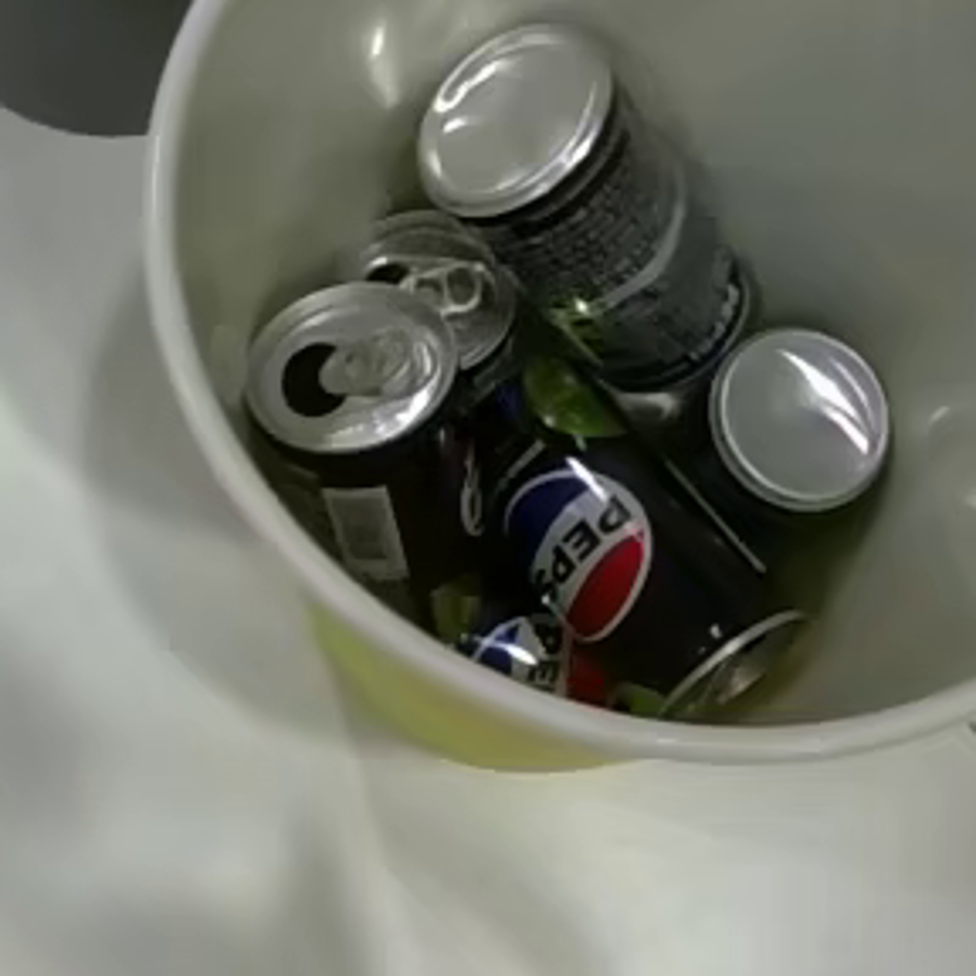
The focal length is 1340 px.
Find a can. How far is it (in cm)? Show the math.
Pixel: (543, 150)
Opposite edges: (519, 282), (665, 145)
Span in pixels = sqrt((665 - 519)**2 + (282 - 145)**2) = 200 px
True span ~ 4.8 cm
Distance from the camera = focal length * true span / span in pixels = 1340 * 4.8 / 200 = 32.2 cm
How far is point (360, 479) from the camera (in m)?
0.311
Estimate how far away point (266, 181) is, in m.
0.307
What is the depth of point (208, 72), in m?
0.261
